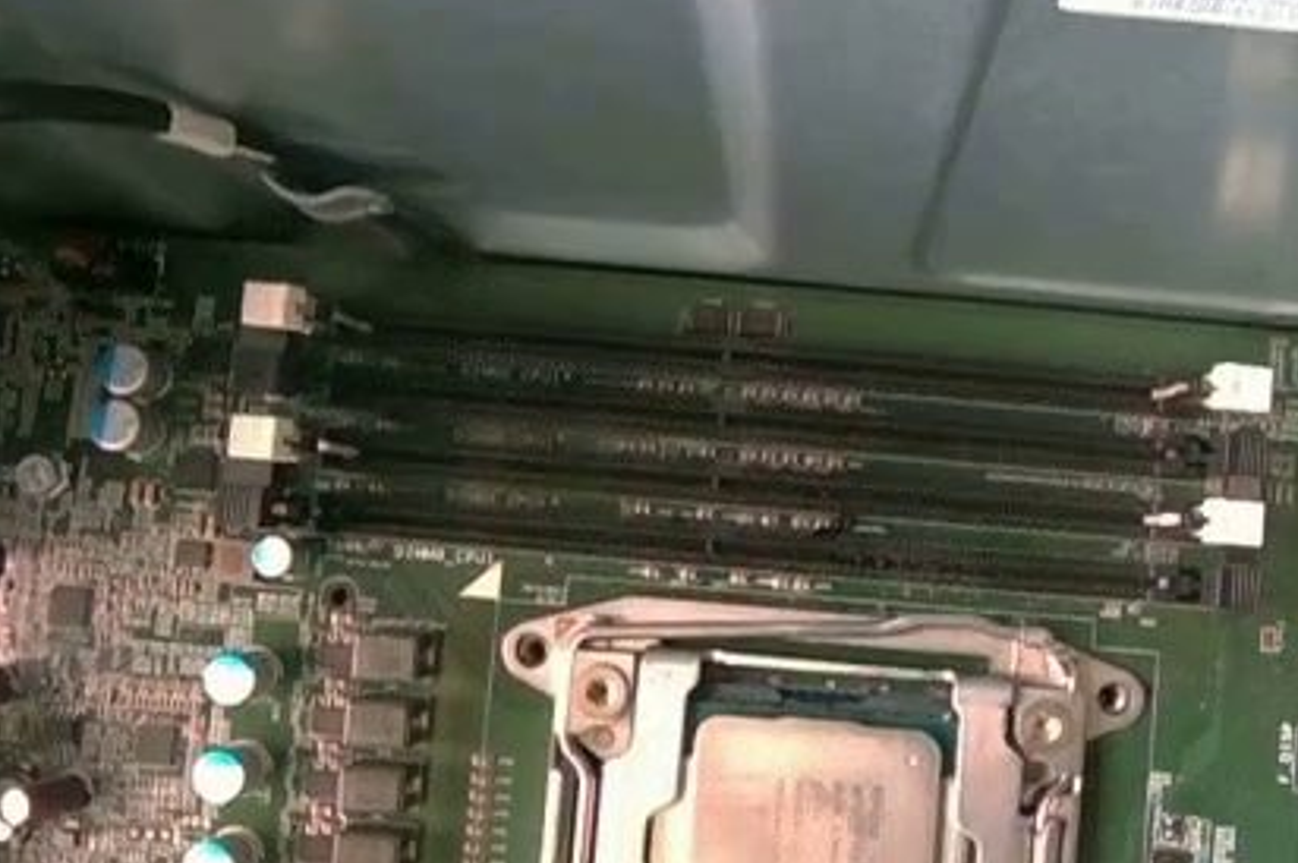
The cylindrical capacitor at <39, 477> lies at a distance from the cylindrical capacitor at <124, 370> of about 2.4 centimetres.
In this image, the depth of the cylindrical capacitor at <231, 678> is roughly 19.1 centimetres.
